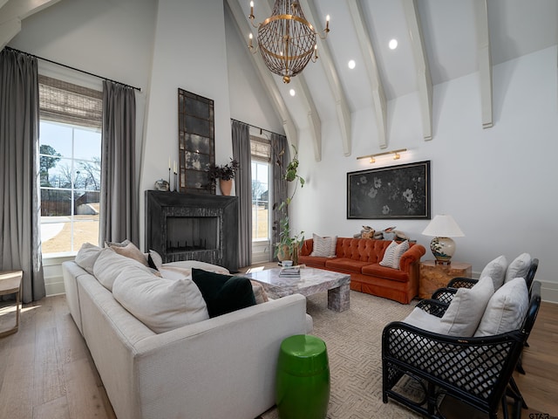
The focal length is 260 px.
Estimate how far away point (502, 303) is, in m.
1.366
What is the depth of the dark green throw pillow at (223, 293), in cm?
142.1
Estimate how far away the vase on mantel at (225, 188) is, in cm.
521.9
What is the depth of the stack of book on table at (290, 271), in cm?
343.0
